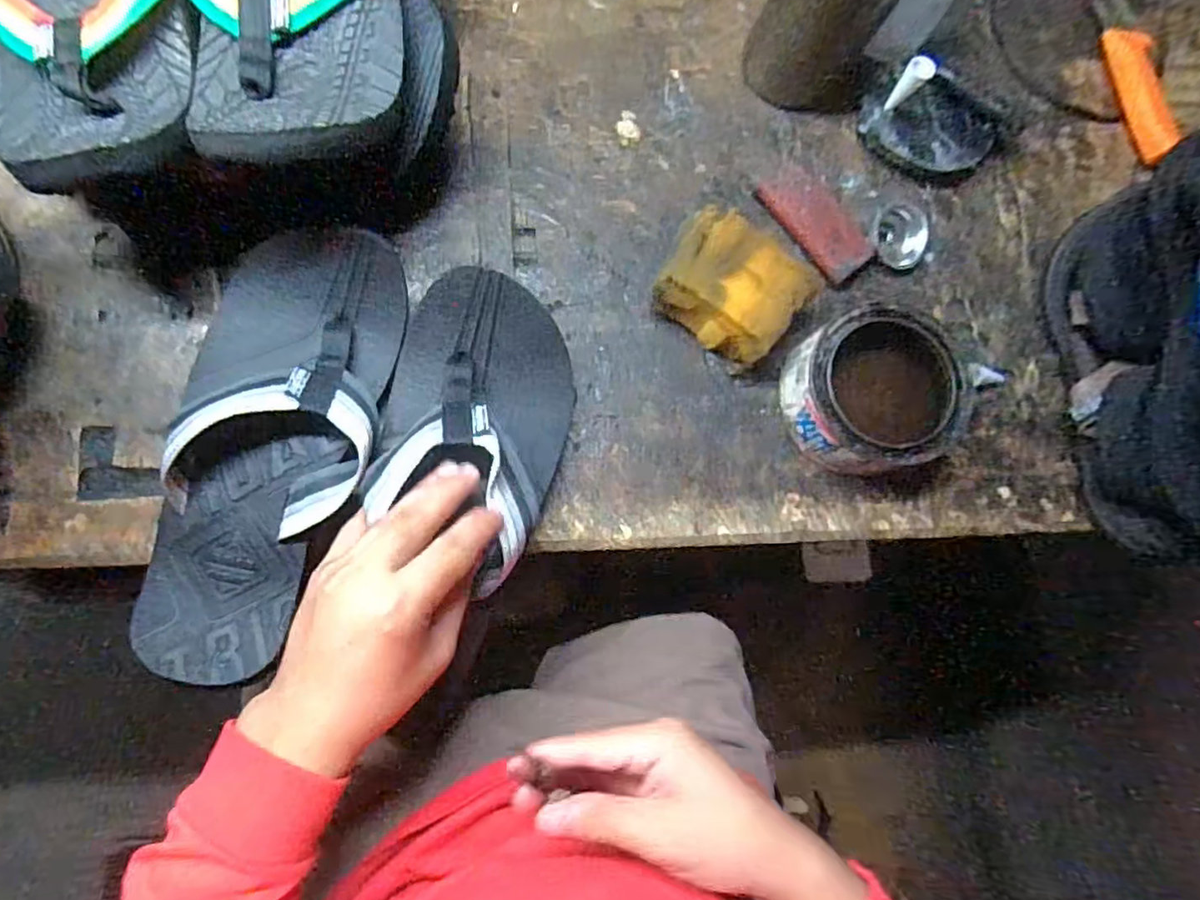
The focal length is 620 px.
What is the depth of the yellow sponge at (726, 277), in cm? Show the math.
Edge pixels: (678, 238), (791, 326)
Physical size ~ 9.6 cm
Size in pixels = sqrt((791 - 678)**2 + (326 - 238)**2) = 143 px
Distance from the camera = focal length * physical size / size in pixels = 620 * 9.6 / 143 = 41.6 cm
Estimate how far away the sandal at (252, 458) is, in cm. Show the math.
Edge pixels: (350, 230), (185, 686)
Physical size ~ 29.2 cm
Size in pixels = sqrt((350 - 185)**2 + (686 - 230)**2) = 485 px
Distance from the camera = focal length * physical size / size in pixels = 620 * 29.2 / 485 = 37.3 cm
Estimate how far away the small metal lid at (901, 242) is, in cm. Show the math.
Edge pixels: (901, 202), (901, 274)
Physical size ~ 5.2 cm
Size in pixels = 274 - 202 = 72 px
Distance from the camera = focal length * physical size / size in pixels = 620 * 5.2 / 72 = 44.8 cm
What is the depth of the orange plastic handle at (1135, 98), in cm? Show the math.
Edge pixels: (1113, 27), (1156, 166)
Physical size ~ 11.1 cm
Size in pixels = sqrt((1156 - 1113)**2 + (166 - 27)**2) = 145 px
Distance from the camera = focal length * physical size / size in pixels = 620 * 11.1 / 145 = 47.5 cm
